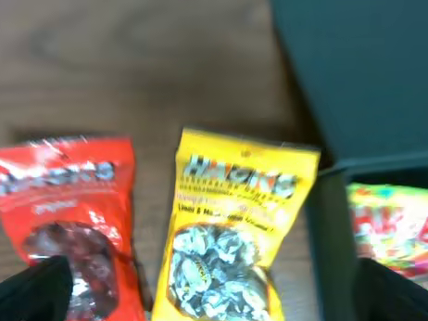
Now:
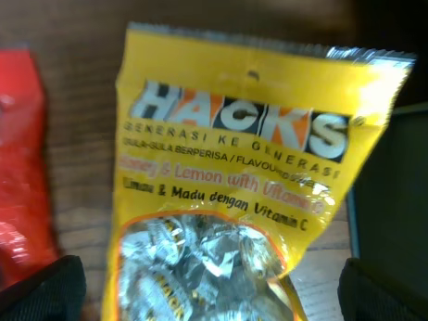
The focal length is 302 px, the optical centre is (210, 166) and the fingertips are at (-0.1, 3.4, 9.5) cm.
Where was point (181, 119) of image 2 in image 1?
[209, 175]
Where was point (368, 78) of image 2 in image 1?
[302, 157]
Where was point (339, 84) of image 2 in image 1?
[289, 160]
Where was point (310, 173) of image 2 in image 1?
[275, 204]
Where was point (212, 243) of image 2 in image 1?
[224, 242]
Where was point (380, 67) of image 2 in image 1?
[306, 151]
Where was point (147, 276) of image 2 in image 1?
[187, 260]
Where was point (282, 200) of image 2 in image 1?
[260, 217]
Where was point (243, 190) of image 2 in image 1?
[240, 211]
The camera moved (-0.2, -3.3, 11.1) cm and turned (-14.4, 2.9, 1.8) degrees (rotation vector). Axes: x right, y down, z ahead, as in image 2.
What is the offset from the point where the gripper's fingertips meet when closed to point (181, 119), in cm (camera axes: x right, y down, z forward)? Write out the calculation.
In image 1: (209, 175)
Lens distortion: small
Corrected for the turn = (209, 175) rotated by (14.4, -2.9, -1.8) degrees = (192, 98)
Disparity in y = 98 - 119 = -21 px
Pixels from centre = 98 - 166 = -68 px
Depth = (focal length · move down - pixels from centre · move ahead) / disparity = (302 · (-3.3) - (-68) · 11.1) / (-21) = (-996.6 - (-754.8)) / (-21) = -241.8 / (-21) = 11.5 cm
Right of the camera = (x - centre x) · depth / focal length = (181 - 210) · 11.5 / 302 = -1.1 cm
Down from the camera = (y - centre y) · depth / focal length = (119 - 166) · 11.5 / 302 = -1.8 cm
Offset = (right, down, depth) - fingertips = (-1.1, -1.8, 11.5) - (-0.1, 3.4, 9.5) = (-1.0, -5.2, 2.0) cm
Would closing now pinch that exact spot? no
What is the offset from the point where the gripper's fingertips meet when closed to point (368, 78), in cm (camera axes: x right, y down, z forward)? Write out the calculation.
In image 1: (302, 157)
Lens distortion: small
Corrected for the turn = (302, 157) rotated by (14.4, -2.9, -1.8) degrees = (287, 77)
Disparity in x = 287 - 368 = -81 px
Pixels from centre = 287 - 210 = 77 px
Depth = (focal length · move right - pixels from centre · move ahead) / disparity = (302 · (-0.2) - 77 · 11.1) / (-81) = (-60.4 - 854.7) / (-81) = -915.1 / (-81) = 11.3 cm
Right of the camera = (x - centre x) · depth / focal length = (368 - 210) · 11.3 / 302 = 5.9 cm
Down from the camera = (y - centre y) · depth / focal length = (78 - 166) · 11.3 / 302 = -3.3 cm
Offset = (right, down, depth) - fingertips = (5.9, -3.3, 11.3) - (-0.1, 3.4, 9.5) = (6.0, -6.7, 1.8) cm
Would closing now pinch that exact spot? no
